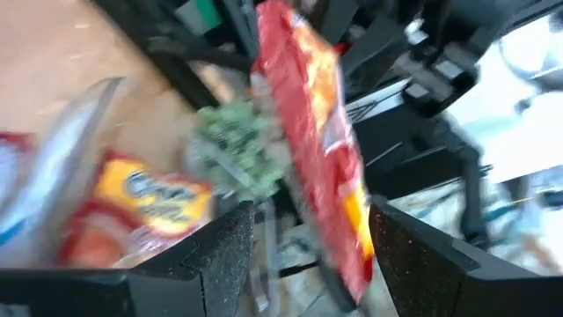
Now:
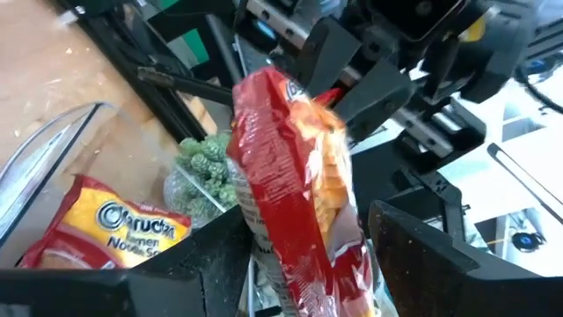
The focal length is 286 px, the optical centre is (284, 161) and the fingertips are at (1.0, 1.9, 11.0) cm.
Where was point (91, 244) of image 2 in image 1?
[122, 211]
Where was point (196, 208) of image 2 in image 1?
[216, 175]
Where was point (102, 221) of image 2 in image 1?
[130, 190]
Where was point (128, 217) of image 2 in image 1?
[152, 187]
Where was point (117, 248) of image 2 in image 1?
[145, 215]
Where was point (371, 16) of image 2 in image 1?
out of view
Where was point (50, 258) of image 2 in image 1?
[88, 227]
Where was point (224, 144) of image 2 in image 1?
[241, 111]
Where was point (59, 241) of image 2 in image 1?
[94, 211]
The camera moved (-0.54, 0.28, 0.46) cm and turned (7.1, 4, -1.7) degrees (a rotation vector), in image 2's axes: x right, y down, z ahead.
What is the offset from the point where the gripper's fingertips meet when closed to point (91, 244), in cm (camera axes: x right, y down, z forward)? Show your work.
Match in image 1: (122, 211)
Lens distortion: small
Corrected for the turn = (122, 211) rotated by (-7.1, -4, 1.7) degrees = (87, 246)
Disparity in x = 87 - 91 = -4 px, too small to triangulate
Depth by eye ~ 21.4 cm
Right of the camera ~ -14.7 cm
Down from the camera ~ 6.3 cm
From the fingertips = (right, down, depth) - fingertips = (-14.7, 6.3, 21.4) - (1.0, 1.9, 11.0) = (-15.7, 4.4, 10.4) cm
Would the fingertips close on that exact spot? no
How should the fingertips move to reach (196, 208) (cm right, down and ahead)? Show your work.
Match in image 1: (216, 175)
Lens distortion: small
Corrected for the turn = (216, 175) rotated by (-7.1, -4, 1.7) degrees = (192, 209)
Disparity in x = 192 - 196 = -4 px, too small to triangulate
Depth by eye ~ 32.9 cm
Right of the camera = (x - centre x) * depth / focal length = (196 - 284) * 32.9 / 286 = -10.1 cm
Down from the camera = (y - centre y) * depth / focal length = (208 - 161) * 32.9 / 286 = 5.4 cm
From the fingertips = (right, down, depth) - fingertips = (-10.1, 5.4, 32.9) - (1.0, 1.9, 11.0) = (-11.1, 3.5, 21.9) cm
Would the fingertips close on that exact spot? no
